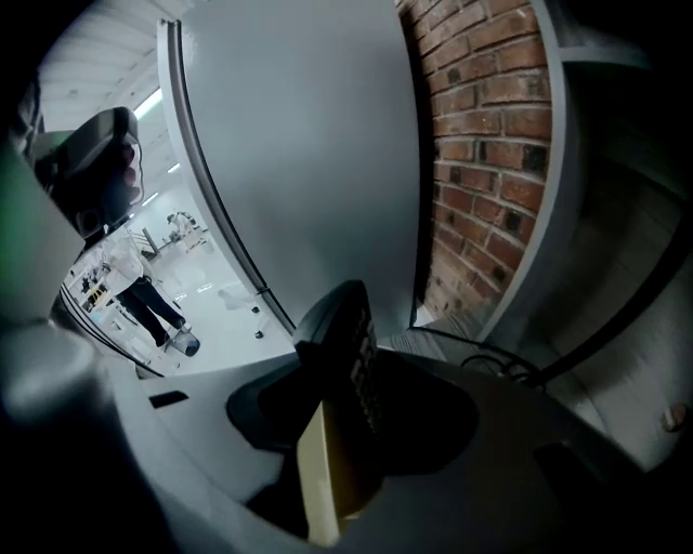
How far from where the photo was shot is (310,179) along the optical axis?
0.33 m

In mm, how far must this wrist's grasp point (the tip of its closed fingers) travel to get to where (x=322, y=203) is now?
346

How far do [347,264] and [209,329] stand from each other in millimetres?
1709

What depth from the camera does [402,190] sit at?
15.21 inches

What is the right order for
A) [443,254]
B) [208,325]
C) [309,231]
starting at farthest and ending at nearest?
1. [208,325]
2. [443,254]
3. [309,231]

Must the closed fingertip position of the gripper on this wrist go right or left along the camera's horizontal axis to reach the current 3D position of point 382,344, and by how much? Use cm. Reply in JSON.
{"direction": "right", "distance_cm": 6.0}

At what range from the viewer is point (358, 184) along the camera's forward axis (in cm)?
35.8

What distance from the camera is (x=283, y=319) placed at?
553 mm

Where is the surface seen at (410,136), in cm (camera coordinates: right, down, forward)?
(14.2, -32.1, 30.6)

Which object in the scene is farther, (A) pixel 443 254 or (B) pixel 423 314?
(B) pixel 423 314

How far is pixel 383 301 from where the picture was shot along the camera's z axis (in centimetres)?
62.5

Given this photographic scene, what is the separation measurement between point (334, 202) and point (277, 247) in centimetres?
18.7

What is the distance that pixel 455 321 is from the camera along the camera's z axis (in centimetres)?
25.3

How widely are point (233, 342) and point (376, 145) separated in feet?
5.22

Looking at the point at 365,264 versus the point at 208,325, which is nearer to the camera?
the point at 365,264

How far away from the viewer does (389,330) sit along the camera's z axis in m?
0.77

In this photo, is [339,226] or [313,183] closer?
[313,183]

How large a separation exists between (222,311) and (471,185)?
6.714 ft

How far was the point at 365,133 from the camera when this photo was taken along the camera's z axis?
0.956ft

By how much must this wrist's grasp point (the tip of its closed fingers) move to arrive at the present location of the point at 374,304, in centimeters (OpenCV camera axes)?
(9.8, 7.3, 51.8)

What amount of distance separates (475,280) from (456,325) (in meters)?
0.20

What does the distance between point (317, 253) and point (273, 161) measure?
0.25 m

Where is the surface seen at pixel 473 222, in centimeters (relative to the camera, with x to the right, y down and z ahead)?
(29.1, -11.9, 32.3)

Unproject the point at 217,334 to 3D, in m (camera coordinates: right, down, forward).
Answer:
(-1.247, 0.584, 1.214)

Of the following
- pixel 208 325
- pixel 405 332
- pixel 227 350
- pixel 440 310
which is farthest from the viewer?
pixel 208 325

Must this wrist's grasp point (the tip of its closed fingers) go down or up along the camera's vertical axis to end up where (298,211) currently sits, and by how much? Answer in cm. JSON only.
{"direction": "up", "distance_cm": 20.0}

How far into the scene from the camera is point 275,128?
25.0 cm
